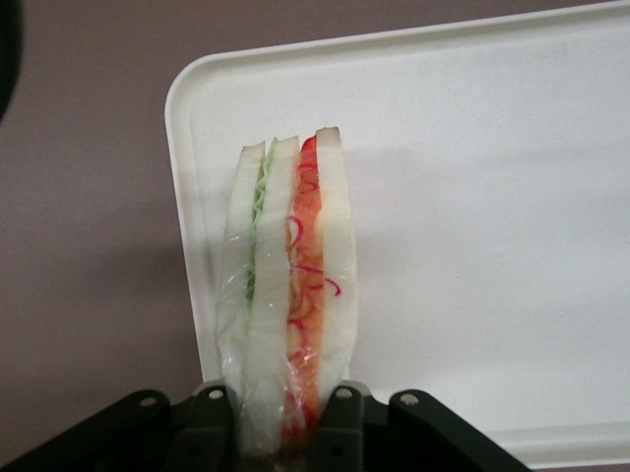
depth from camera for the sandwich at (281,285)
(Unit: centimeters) 12.5
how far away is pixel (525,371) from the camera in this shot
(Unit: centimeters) 24.0
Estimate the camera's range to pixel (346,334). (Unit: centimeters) 12.2
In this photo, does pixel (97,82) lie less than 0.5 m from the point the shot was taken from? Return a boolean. true
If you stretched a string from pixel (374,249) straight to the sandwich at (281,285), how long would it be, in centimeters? 12.0
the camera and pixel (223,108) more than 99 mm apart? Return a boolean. true
